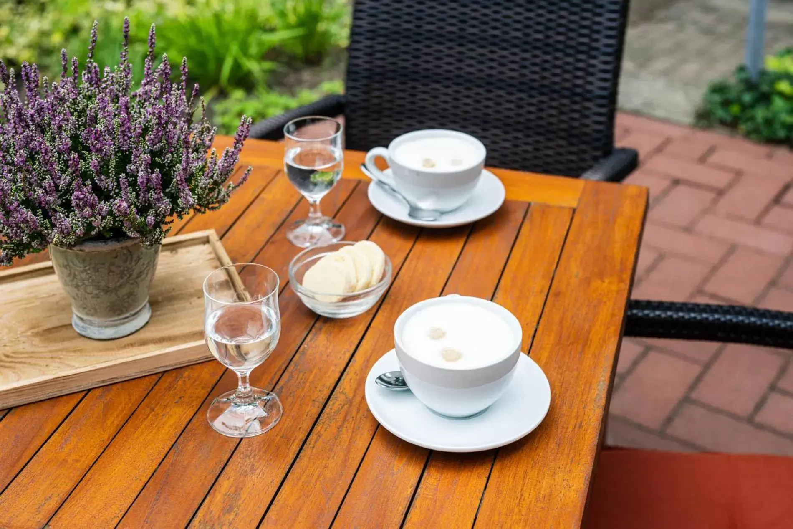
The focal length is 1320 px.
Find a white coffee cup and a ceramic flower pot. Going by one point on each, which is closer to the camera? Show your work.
White coffee cup: at (458, 380), depth ~ 111.5 cm
Ceramic flower pot: at (107, 284), depth ~ 123.1 cm
Comparison: 111.5 < 123.1
Answer: white coffee cup
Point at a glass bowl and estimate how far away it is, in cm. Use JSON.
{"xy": [345, 300], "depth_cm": 129.3}
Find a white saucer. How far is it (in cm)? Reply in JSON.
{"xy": [465, 430], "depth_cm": 114.9}
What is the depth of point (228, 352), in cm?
114.6
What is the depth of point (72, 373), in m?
1.205
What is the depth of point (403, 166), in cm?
143.5
